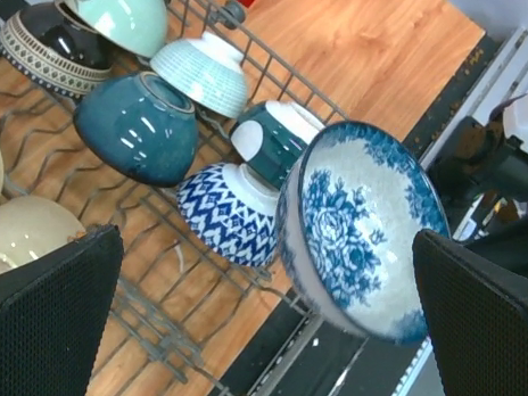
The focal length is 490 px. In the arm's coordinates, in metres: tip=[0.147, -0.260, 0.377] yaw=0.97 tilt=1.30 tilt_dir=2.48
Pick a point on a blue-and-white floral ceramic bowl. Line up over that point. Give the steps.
Blue-and-white floral ceramic bowl: at (356, 199)
Spot straight below the gripper: (179, 337)
Gap right in the image ≈ 0.085 m
Gap up in the image ≈ 0.065 m
Image right, in the arm's axes = (cos(yaw), sin(yaw)) = (cos(0.97), sin(0.97)) = (0.565, 0.825)
Image up, in the arm's axes = (-sin(yaw), cos(yaw)) = (-0.825, 0.565)
Move = gap right × image right + gap up × image up = 0.085 × (0.565, 0.825) + 0.065 × (-0.825, 0.565) = (-0.006, 0.107) m
Target = tip + move = (0.147, -0.260) + (-0.006, 0.107) = (0.141, -0.153) m
Length of the move = √((-0.006)² + 0.107²) = 0.107 m
Already lined up (within 0.02 m)? 0.107 ≥ 0.02, so no
